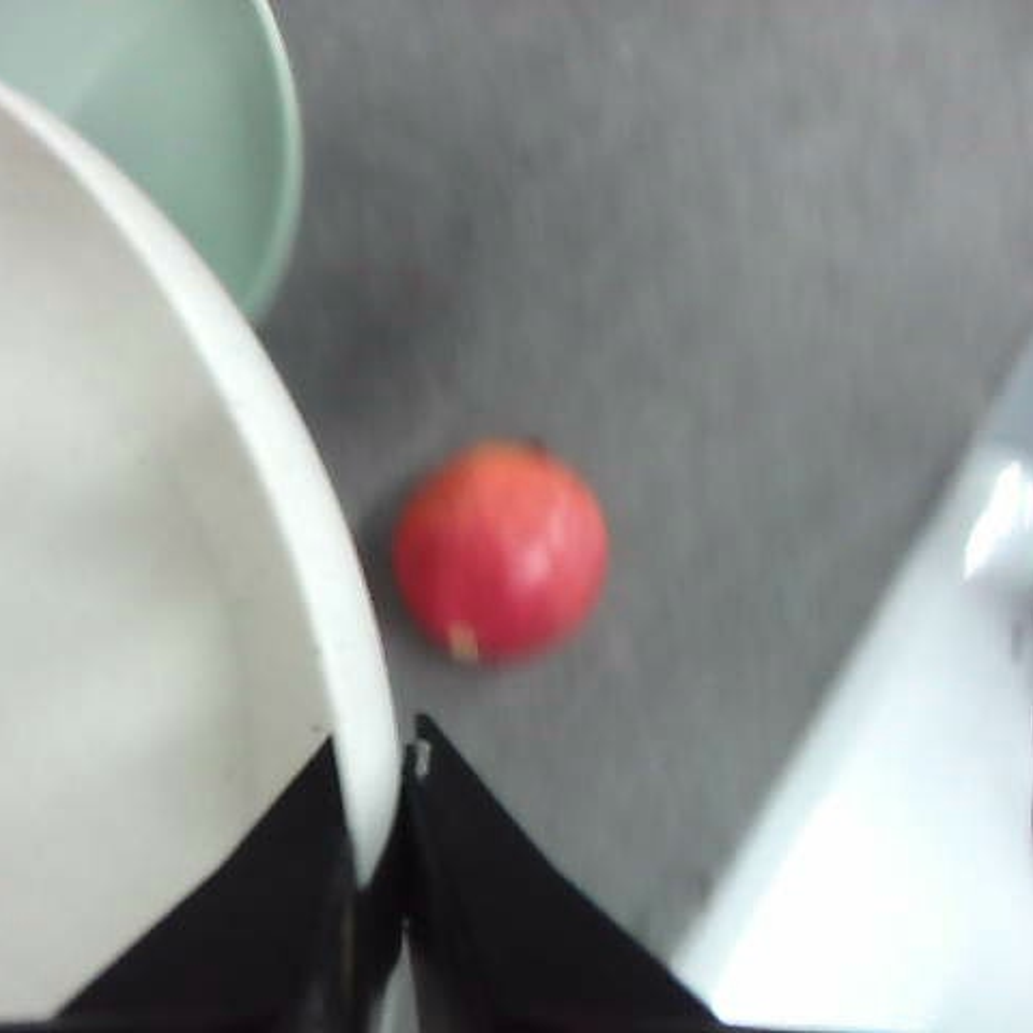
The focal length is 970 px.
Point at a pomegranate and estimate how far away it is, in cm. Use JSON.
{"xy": [502, 547], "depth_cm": 34.2}
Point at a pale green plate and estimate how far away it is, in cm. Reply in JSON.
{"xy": [177, 87], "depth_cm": 35.3}
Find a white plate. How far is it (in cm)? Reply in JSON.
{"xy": [24, 612], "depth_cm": 17.5}
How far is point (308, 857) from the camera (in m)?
0.09
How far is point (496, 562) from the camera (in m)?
0.34
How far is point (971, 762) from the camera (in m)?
0.39
